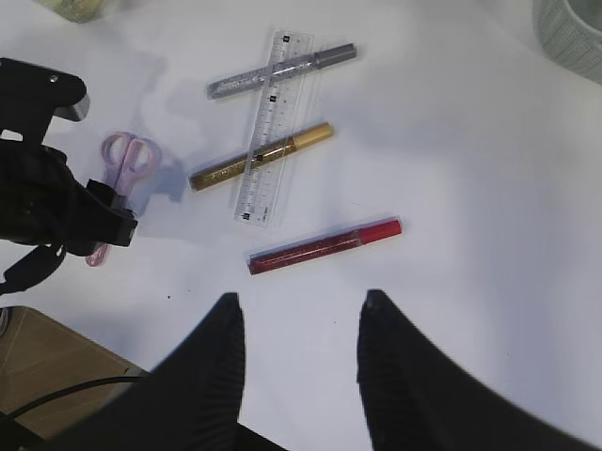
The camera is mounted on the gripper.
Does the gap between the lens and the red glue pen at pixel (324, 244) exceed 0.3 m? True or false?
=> True
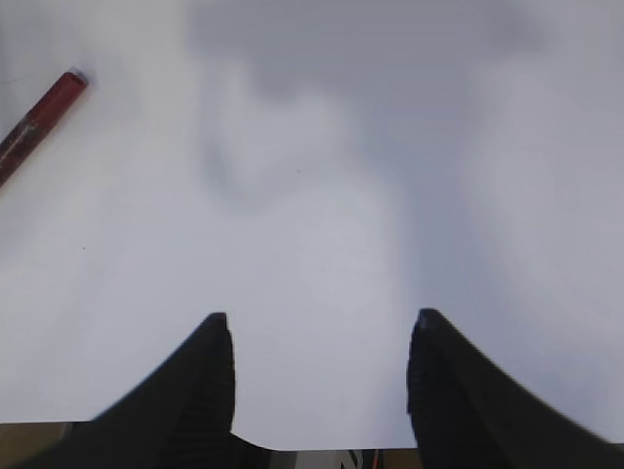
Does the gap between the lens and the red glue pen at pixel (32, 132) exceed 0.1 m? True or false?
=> True
